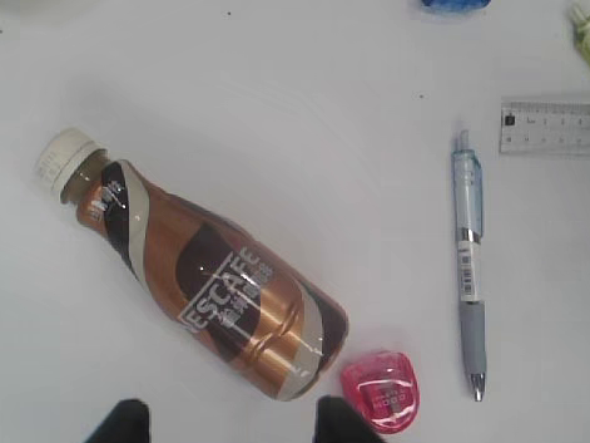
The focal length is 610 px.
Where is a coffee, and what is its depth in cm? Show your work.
Pixel: (197, 282)
Edge pixels: (48, 146), (326, 369)
Size in pixels = √((326 - 48)² + (369 - 146)²) = 356 px
True size ≈ 16.5 cm
Depth = focal length · true size / size in pixels = 610 · 16.5 / 356 = 28.3 cm
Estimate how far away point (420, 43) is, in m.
0.35
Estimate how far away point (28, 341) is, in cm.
32.4
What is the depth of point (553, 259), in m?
0.35
